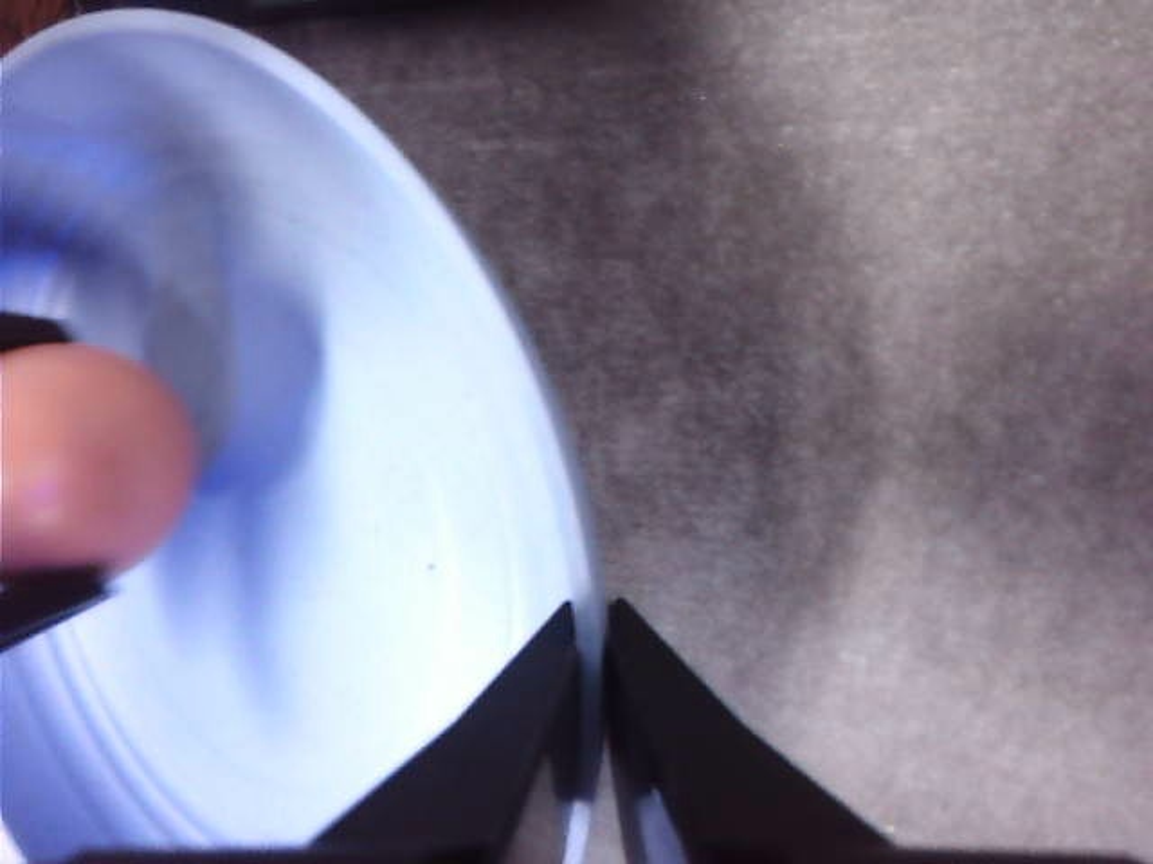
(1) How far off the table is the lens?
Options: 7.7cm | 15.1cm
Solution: 15.1cm
